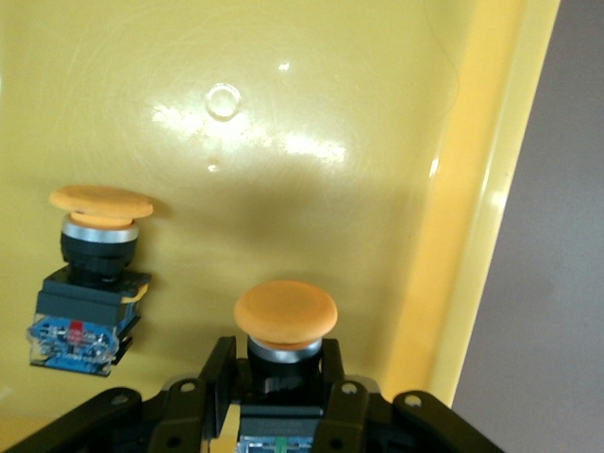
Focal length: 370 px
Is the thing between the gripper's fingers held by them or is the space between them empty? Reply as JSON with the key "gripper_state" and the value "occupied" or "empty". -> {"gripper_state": "occupied"}
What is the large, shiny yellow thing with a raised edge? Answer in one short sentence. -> It is a yellow plastic bin or tray.
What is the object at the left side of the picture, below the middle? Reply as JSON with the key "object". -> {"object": "push button switch with an orange mushroom-shaped cap"}
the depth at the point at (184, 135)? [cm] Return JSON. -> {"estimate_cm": 17.1}
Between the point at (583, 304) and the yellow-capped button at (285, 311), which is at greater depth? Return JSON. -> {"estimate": "point at (583, 304)"}
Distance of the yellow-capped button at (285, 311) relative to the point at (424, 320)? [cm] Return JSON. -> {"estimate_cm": 8.4}
